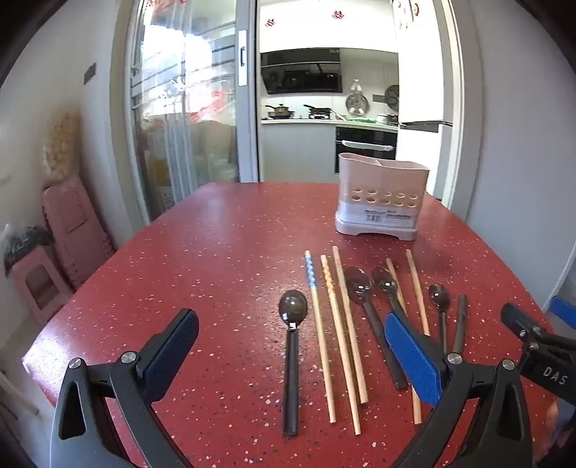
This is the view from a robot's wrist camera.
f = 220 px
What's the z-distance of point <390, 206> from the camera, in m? Roughly 0.338 m.
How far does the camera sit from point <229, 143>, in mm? Roughly 813 mm.
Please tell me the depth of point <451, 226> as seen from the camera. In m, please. Roughly 0.410 m.
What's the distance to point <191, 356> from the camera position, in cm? Roughly 17.9 cm.
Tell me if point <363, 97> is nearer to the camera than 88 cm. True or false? False.
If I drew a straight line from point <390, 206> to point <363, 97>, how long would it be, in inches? Roughly 91.0 in.
